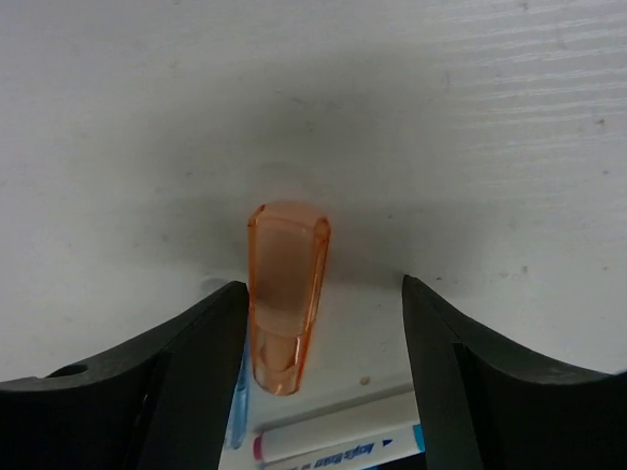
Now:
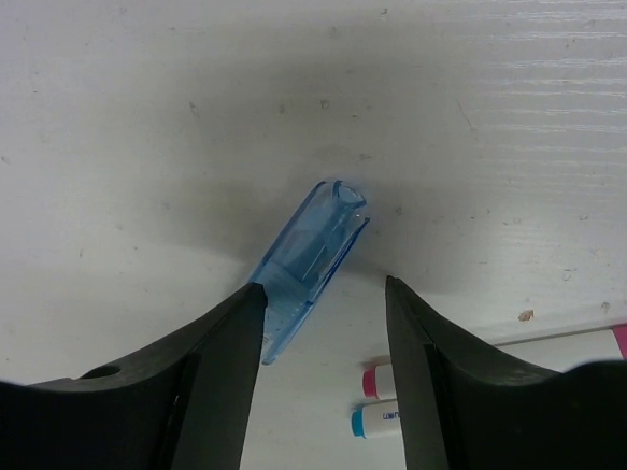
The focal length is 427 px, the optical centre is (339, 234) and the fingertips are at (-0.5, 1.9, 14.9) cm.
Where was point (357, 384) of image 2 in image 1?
[250, 448]
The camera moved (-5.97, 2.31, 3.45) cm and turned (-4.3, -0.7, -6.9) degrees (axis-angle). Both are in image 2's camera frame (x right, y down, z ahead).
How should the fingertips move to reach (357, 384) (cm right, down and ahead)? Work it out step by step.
Same point in image 1: (250, 448)
Lens distortion: small
Without the rotation = (250, 448) rotated by (4.3, 0.7, 6.9) degrees = (236, 398)
Parallax in x = 236 - 357 = -121 px
Pixels from centre = 236 - 339 = -103 px
Depth = (focal length * move right - pixels from centre * move ahead) / parallax = (427 * (-5.97) - (-103) * 3.45) / (-121) = (-2549.19 - (-355.35)) / (-121) = -2193.84 / (-121) = 18.1 cm
Right of the camera = (x - centre x) * depth / focal length = (357 - 339) * 18.1 / 427 = 0.8 cm
Down from the camera = (y - centre y) * depth / focal length = (384 - 234) * 18.1 / 427 = 6.4 cm
Offset = (right, down, depth) - fingertips = (0.8, 6.4, 18.1) - (-0.5, 1.9, 14.9) = (1.3, 4.5, 3.2) cm
Between the fingers? no
